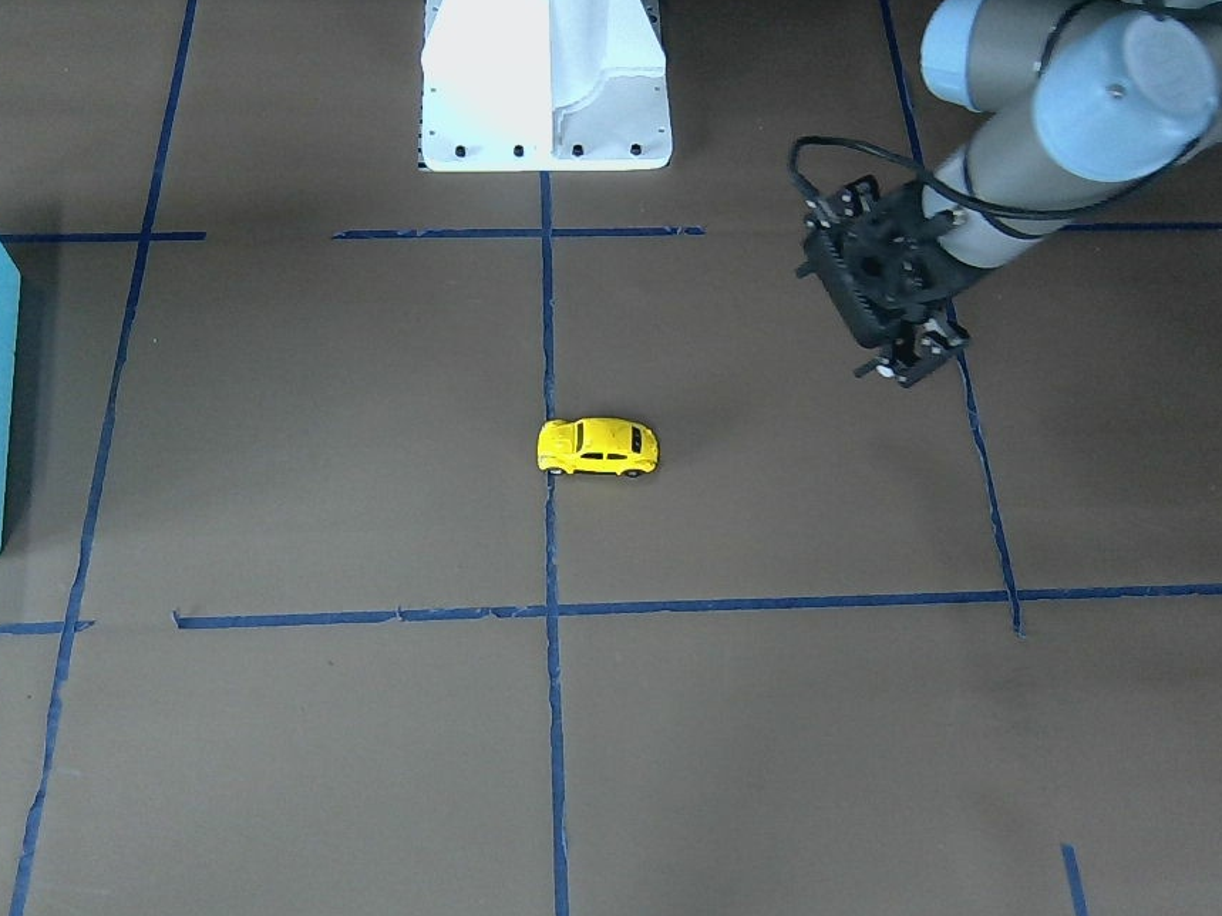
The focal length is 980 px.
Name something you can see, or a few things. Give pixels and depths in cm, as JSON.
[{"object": "yellow beetle toy car", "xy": [626, 447], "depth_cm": 86.6}, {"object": "white pedestal column base", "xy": [521, 71], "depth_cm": 100.4}]
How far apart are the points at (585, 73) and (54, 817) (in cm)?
84.0
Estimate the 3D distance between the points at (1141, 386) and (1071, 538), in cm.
19.0
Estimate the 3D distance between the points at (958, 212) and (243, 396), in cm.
64.2
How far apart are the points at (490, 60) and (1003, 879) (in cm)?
91.1
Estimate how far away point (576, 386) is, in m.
0.920
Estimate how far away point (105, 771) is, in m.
0.764
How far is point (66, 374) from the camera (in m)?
0.906
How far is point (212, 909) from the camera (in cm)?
72.9
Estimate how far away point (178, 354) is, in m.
0.920
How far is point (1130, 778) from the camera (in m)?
0.795
